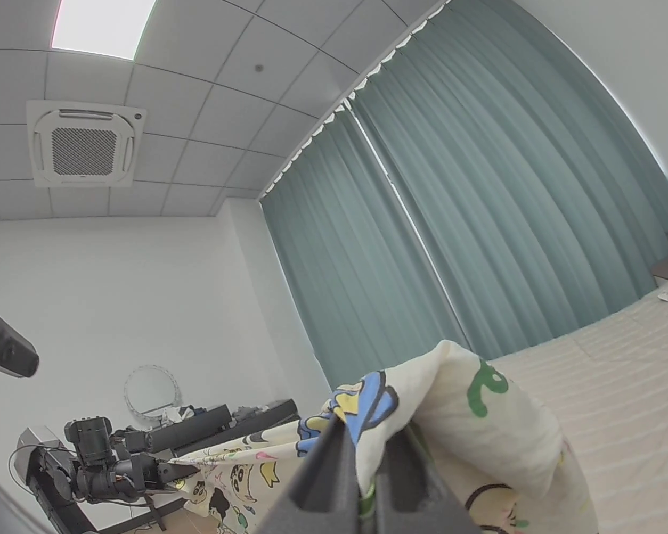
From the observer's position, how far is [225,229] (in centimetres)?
326.3

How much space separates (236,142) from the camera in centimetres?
246.9

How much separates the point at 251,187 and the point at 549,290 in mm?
3188

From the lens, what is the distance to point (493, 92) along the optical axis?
1500mm

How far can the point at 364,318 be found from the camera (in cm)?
248.9

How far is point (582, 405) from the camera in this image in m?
0.56

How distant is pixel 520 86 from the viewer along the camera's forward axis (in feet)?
4.49

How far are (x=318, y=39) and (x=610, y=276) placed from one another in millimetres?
2588

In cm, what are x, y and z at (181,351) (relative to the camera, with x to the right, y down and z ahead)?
(-151.5, 82.7, 249.9)

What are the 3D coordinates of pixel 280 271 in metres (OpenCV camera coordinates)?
(-0.630, 0.050, 3.225)

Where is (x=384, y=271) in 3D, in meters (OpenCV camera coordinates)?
(0.423, 0.040, 2.288)

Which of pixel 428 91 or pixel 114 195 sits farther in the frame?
pixel 114 195

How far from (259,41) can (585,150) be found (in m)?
2.28

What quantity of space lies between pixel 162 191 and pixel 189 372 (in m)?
1.86

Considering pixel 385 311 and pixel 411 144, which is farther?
pixel 385 311

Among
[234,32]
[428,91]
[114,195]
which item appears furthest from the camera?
[114,195]

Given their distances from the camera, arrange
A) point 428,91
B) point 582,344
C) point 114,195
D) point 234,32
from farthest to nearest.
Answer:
point 114,195 > point 428,91 > point 234,32 > point 582,344

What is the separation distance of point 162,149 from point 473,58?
265.5 centimetres

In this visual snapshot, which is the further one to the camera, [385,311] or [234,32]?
[385,311]

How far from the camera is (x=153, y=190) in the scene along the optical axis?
2540 millimetres

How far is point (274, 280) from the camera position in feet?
10.21

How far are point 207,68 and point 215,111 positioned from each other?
421 mm

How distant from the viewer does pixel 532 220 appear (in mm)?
1461
